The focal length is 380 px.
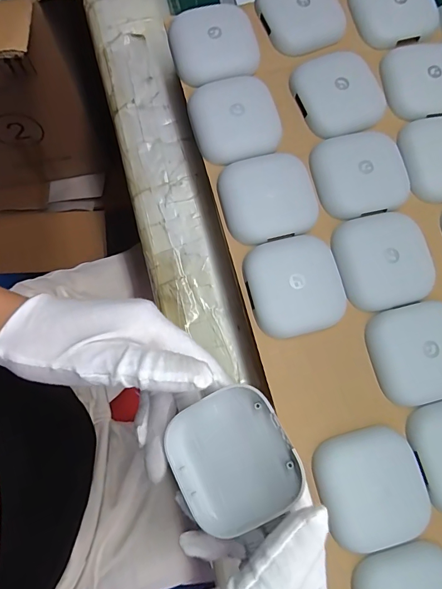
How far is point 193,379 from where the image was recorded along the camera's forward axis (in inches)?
7.21

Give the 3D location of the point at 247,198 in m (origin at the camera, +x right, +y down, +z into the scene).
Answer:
(0.019, -0.069, 0.277)

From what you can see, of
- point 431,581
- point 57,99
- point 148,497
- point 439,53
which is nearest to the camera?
point 431,581

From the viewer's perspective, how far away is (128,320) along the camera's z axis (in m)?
0.21

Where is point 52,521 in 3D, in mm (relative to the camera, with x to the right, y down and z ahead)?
(-172, 232, 384)

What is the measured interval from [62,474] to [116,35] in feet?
1.44

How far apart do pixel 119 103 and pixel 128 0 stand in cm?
10.7

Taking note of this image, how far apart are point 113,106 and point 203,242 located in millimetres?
160

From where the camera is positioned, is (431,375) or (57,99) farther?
(57,99)

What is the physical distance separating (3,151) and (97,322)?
58.9cm

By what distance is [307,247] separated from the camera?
26.6 cm

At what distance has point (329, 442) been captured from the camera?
0.25 metres

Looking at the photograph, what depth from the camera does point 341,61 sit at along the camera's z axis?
29.4cm

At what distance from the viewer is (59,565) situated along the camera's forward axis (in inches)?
14.81

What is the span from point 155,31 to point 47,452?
1.414 feet

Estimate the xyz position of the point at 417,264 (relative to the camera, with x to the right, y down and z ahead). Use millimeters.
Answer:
(133, -20, 262)

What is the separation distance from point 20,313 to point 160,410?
98mm

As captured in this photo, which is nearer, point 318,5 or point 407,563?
point 407,563

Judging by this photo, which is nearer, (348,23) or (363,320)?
(363,320)

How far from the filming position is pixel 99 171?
76.3 cm

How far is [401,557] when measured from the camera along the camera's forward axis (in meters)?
0.23

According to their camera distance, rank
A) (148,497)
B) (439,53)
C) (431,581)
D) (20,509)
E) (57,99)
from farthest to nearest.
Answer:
(57,99), (148,497), (20,509), (439,53), (431,581)

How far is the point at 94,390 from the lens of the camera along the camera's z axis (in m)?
0.44
